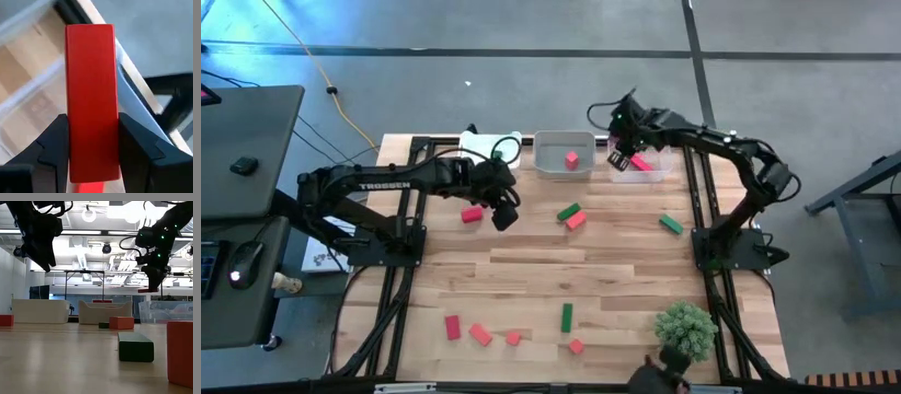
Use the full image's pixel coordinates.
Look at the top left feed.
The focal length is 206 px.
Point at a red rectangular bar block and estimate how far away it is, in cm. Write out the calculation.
Pixel: (90, 99)
Opposite edges: (89, 25), (95, 181)
Size in the image = √((95 - 89)² + (181 - 25)²) = 156 px
Physical size ≈ 7.3 cm
Depth = focal length · physical size / size in the image = 206 · 7.3 / 156 = 9.6 cm
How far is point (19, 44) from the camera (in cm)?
22.6
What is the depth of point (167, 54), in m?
1.286
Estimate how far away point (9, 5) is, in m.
0.220
